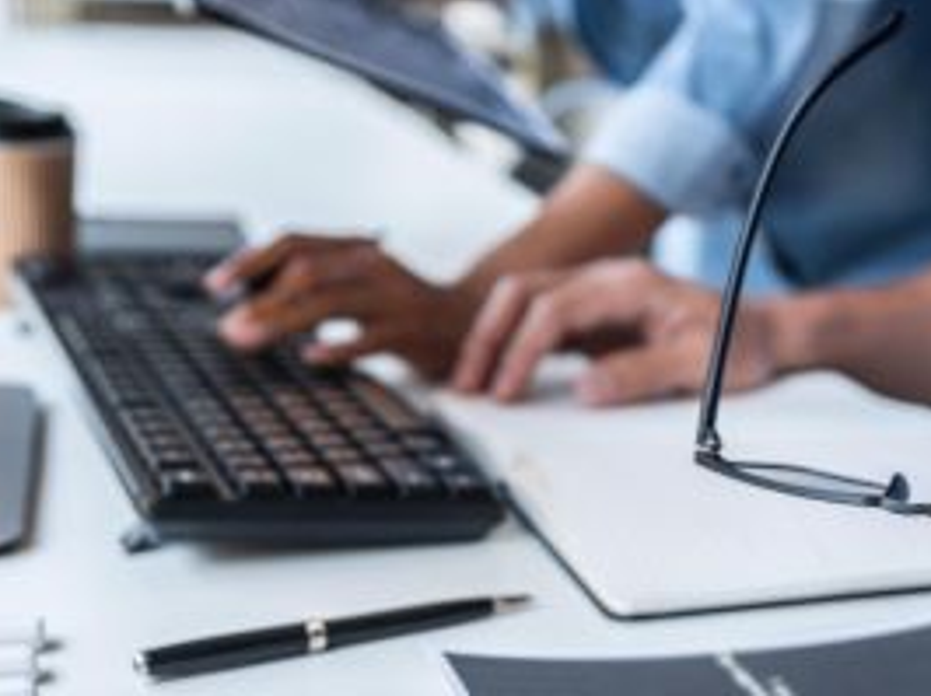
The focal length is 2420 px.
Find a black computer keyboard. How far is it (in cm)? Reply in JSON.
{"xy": [246, 421], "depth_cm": 99.6}
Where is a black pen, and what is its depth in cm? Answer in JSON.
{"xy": [313, 638], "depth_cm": 83.0}
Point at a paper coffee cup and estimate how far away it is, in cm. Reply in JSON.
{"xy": [12, 197], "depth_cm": 128.8}
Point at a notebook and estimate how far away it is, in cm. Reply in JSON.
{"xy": [740, 526], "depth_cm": 92.7}
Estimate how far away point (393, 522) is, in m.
0.917
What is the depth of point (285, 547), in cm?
91.6
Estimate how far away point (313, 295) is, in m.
1.148
